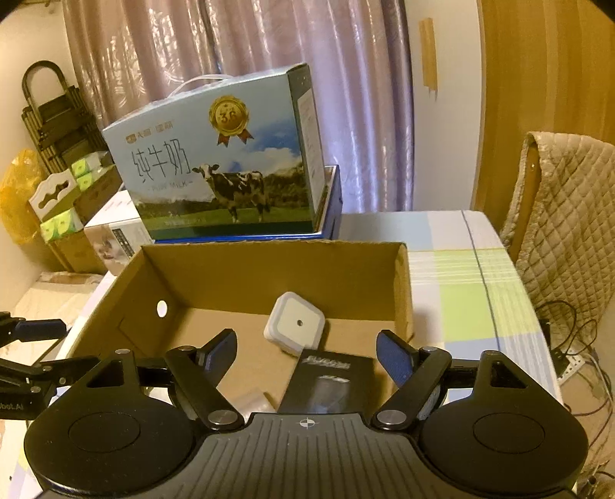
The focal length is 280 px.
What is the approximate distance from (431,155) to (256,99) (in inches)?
29.77

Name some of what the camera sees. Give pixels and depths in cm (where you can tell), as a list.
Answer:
- checked tablecloth (461, 284): 36.8 cm
- white plug adapter (296, 326): 31.9 cm
- blue milk carton case (219, 169): 31.2 cm
- black FLYCO shaver box (327, 384): 25.4 cm
- silver foil packet (252, 403): 29.1 cm
- quilted chair (569, 230)

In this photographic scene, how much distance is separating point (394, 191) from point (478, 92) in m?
1.004

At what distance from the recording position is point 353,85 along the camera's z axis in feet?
3.404

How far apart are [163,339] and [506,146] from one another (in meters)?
0.642

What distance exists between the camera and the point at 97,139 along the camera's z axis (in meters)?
1.377

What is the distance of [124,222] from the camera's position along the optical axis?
0.407 meters

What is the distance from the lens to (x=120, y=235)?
0.425m

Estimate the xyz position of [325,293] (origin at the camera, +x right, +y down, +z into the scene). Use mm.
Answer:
(21, 32, 329)

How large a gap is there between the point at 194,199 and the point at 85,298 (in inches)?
37.73

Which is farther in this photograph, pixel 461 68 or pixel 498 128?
pixel 461 68

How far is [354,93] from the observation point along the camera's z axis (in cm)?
106.3

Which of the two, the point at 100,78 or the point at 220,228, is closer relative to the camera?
the point at 220,228

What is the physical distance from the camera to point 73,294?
943 millimetres

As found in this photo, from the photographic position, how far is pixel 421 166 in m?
1.051

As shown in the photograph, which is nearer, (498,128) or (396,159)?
(498,128)

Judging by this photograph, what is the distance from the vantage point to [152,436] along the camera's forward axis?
0.046 meters

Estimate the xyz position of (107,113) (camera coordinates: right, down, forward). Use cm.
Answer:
(-122.5, -93.6, 126.3)
